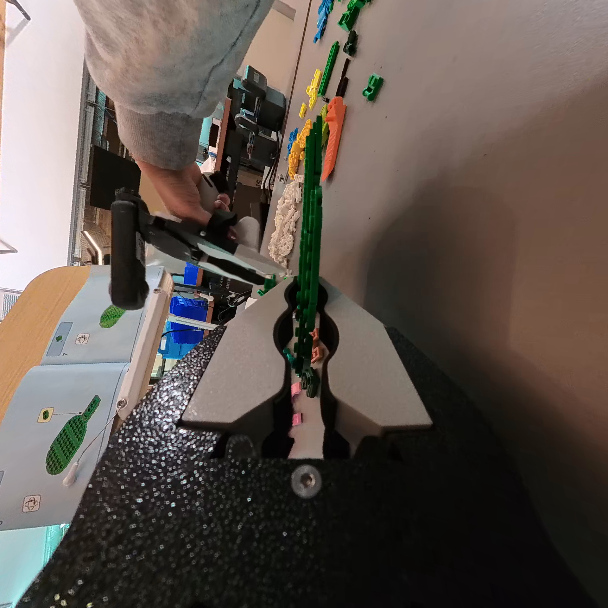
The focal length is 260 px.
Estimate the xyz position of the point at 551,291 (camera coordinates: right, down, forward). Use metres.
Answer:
(0.071, -0.004, 0.073)

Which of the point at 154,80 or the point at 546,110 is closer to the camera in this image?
the point at 546,110

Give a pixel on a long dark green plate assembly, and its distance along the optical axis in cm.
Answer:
(311,210), 11.3 cm

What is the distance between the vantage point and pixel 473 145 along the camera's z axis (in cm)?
10.4

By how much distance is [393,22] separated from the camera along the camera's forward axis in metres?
0.179

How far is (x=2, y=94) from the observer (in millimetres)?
2673

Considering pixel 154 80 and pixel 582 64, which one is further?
pixel 154 80

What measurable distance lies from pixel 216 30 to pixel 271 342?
188 mm

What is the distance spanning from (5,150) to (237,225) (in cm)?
431.6

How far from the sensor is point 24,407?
12.83 inches

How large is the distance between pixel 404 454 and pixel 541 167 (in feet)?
0.315

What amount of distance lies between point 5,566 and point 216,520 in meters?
6.318

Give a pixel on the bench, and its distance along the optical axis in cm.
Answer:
[460,164], 10.9 cm

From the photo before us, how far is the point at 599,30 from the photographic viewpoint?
7.3cm

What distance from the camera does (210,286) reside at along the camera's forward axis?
6.063 feet

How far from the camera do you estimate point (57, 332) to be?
0.392 metres

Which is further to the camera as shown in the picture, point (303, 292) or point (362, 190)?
point (362, 190)

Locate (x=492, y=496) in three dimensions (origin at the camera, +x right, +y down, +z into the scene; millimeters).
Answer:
(38, 39, 51)

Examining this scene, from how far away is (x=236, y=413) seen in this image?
2.58 inches
